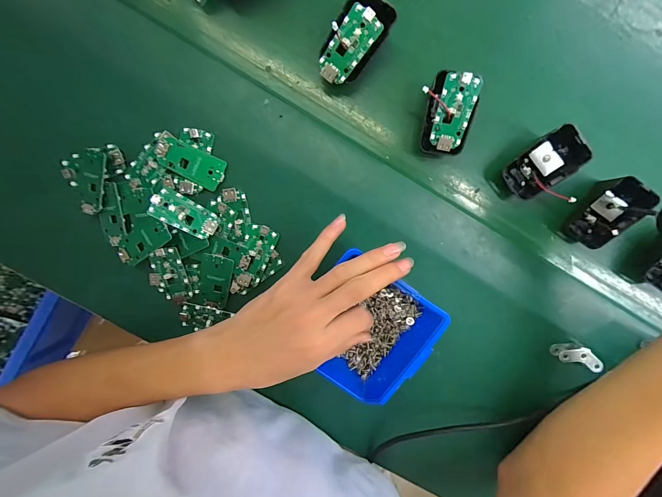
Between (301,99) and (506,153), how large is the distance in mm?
217

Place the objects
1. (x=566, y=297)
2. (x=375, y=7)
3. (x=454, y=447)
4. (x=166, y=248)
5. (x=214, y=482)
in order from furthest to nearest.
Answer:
(x=454, y=447)
(x=566, y=297)
(x=166, y=248)
(x=375, y=7)
(x=214, y=482)

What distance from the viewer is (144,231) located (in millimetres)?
301

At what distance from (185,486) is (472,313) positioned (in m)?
0.293

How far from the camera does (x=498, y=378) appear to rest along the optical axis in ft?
1.145

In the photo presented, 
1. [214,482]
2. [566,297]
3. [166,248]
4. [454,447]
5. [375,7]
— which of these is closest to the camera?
[214,482]

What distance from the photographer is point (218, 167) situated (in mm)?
301

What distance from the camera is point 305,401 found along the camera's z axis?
1.098 ft

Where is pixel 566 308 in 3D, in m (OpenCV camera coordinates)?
(0.261, 0.066, 0.338)

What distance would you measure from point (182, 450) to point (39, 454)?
0.080 metres

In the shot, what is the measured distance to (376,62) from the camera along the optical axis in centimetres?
30.3

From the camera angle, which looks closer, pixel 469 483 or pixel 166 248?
pixel 166 248

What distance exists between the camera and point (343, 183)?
0.999 feet

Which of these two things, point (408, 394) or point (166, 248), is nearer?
point (166, 248)

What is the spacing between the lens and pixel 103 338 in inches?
29.07

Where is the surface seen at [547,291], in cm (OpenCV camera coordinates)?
(24.1, 4.8, 34.0)

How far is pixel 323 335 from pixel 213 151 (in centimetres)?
20.8

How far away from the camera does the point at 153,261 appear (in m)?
0.309

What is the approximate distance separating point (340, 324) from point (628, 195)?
307 millimetres

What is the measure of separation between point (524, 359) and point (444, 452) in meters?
0.149

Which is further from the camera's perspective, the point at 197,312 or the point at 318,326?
the point at 197,312

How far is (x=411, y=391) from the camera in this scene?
0.349 m

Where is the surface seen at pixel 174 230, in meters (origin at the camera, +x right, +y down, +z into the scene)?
(-0.154, -0.017, 0.299)
